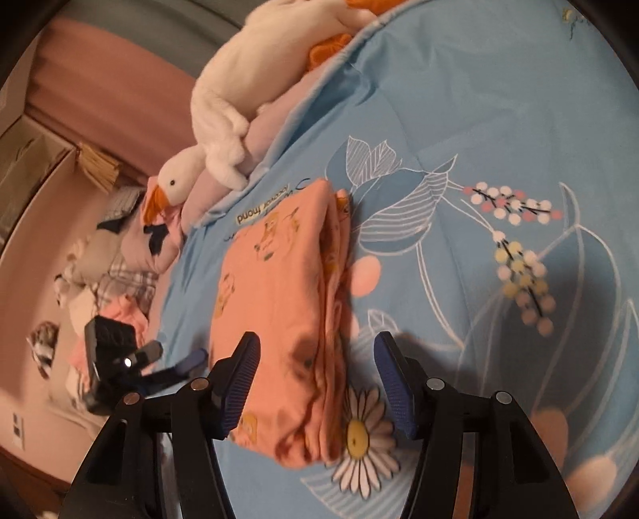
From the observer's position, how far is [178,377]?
0.837 ft

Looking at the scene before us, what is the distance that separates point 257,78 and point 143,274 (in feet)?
3.102

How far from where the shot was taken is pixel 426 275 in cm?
13.1

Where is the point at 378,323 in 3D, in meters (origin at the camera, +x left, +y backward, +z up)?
(-0.036, -0.141, -0.029)

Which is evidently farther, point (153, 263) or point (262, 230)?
point (153, 263)

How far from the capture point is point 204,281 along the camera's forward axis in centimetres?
39.4

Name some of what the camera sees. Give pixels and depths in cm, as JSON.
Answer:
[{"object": "pink pillow", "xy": [276, 132], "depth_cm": 35.7}, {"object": "white plush goose", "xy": [256, 104], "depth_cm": 41.7}]

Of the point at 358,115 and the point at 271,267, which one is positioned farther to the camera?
the point at 358,115

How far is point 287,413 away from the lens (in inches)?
5.16

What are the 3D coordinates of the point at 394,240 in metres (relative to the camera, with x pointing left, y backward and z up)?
(-0.051, -0.158, 0.023)

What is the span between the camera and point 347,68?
10.01 inches

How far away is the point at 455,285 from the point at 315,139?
0.297 m

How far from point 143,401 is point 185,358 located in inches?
9.34

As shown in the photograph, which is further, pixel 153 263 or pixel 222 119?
pixel 153 263

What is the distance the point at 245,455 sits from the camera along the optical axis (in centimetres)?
16.7

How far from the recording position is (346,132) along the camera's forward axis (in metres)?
0.271

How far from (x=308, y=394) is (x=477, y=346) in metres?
0.093

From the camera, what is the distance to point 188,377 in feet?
0.866
